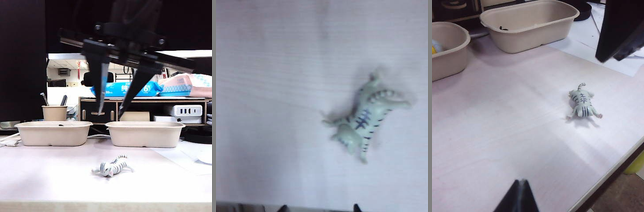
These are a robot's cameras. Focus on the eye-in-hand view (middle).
### Depth ordering question: the spot at pixel (375, 7) in front of the spot at pixel (310, 84) relative to the camera? Yes or no?
Yes

### Guess how far the spot at pixel (216, 62) is from the lens. Reply in plain English.
Measured from the camera, the spot at pixel (216, 62) is 0.209 m away.

### Please tell me the depth of the striped zebra at (364, 121) as seen from the camera. Reply in plain English.
Seen from the camera, the striped zebra at (364, 121) lies at a depth of 0.160 m.

### Find the depth of the spot at pixel (320, 108). Reply in plain English.
The spot at pixel (320, 108) lies at roughly 0.187 m from the camera.

### What depth does the camera see the spot at pixel (384, 123) at? Reply in plain English.
The depth at the spot at pixel (384, 123) is 0.172 m.

### Of the two, the spot at pixel (273, 75) and the spot at pixel (365, 114), which is closest to the camera? Reply in plain English.
In this photo, of the spot at pixel (273, 75) and the spot at pixel (365, 114), the one closer to the camera is the spot at pixel (365, 114).

### Any idea how far the spot at pixel (273, 75) is from the striped zebra at (364, 121)? Reply in plain English.
The vector from the spot at pixel (273, 75) to the striped zebra at (364, 121) has a length of 0.080 m.

